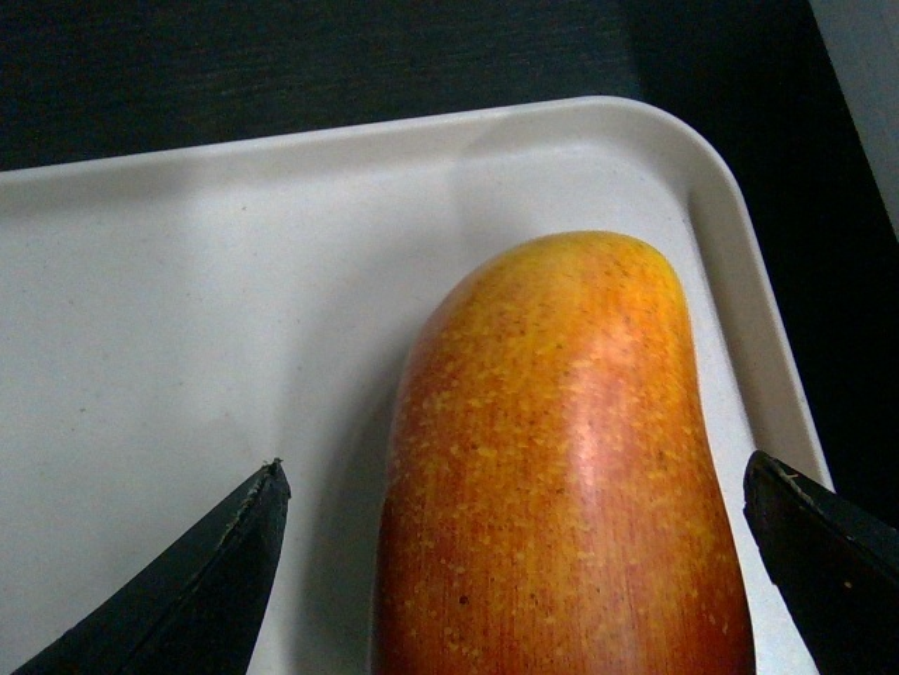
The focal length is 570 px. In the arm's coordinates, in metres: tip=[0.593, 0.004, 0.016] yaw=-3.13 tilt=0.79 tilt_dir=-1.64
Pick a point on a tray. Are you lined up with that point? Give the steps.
Tray: pixel (217, 305)
Going straight down, the gripper lands at: (513, 477)
Gap right in the image ≈ -0.065 m
Gap up in the image ≈ 0.042 m
Image right, in the arm's axes = (cos(yaw), sin(yaw)) = (cos(-3.13), sin(-3.13)) = (-1.000, -0.012)
Image up, in the arm's axes = (-sin(yaw), cos(yaw)) = (0.012, -1.000)
Move = gap right · image right + gap up · image up = -0.065 · (-1.000, -0.012) + 0.042 · (0.012, -1.000) = (0.066, -0.041) m
Goal = tip + move = (0.593, 0.004) + (0.066, -0.041) = (0.659, -0.037) m
Length of the move = √(0.066² + (-0.041)²) = 0.078 m
Lined up (within 0.02 m)? 0.078 ≥ 0.02, so no
